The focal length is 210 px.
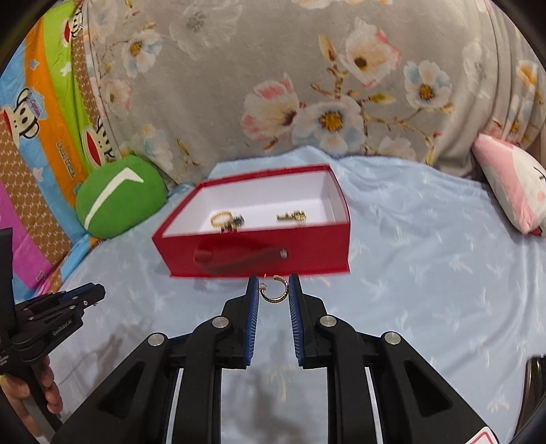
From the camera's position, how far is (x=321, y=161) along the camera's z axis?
1.814 feet

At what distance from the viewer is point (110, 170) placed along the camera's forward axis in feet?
1.888

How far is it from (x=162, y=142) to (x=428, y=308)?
812 millimetres

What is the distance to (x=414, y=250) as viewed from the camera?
307 mm

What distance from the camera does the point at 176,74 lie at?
44.4 centimetres

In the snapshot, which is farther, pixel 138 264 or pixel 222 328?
pixel 138 264

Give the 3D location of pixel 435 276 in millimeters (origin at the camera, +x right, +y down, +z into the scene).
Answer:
(255, 74, 257)

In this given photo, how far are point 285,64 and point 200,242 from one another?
1.566 feet

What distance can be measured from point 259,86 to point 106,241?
67.9cm

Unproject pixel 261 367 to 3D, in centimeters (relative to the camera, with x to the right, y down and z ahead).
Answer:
(-1.5, 16.1, 20.9)

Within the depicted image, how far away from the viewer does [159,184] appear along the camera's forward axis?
66.6cm

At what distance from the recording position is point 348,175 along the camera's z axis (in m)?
0.496

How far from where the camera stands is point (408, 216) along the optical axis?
1.282ft

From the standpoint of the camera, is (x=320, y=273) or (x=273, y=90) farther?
(x=273, y=90)

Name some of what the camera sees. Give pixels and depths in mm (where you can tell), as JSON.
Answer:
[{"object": "pink plush pillow", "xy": [508, 184]}, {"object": "red box", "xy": [259, 249], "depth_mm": 304}]

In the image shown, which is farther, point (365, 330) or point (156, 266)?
point (156, 266)

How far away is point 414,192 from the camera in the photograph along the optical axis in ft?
1.446

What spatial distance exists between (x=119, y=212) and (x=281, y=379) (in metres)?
0.670
